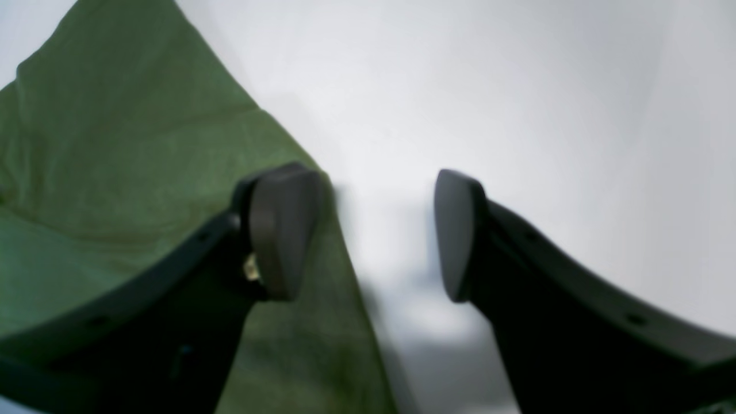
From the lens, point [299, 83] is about 17.4 centimetres away.
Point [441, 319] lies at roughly 15.1 centimetres from the camera.
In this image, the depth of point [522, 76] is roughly 15.3 centimetres.
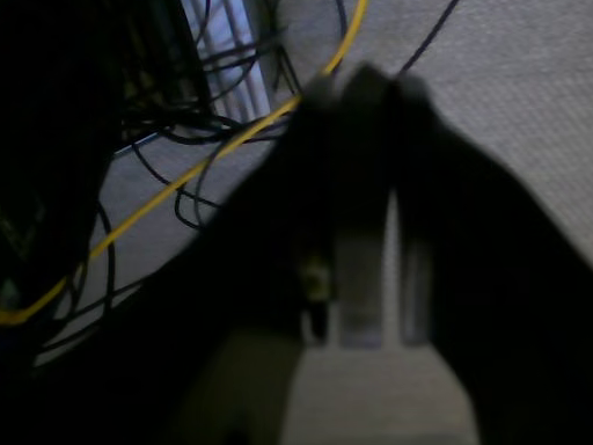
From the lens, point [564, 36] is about 66.9 centimetres away.
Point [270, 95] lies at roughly 71.0 centimetres from the camera.
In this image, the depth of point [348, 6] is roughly 65.4 centimetres.
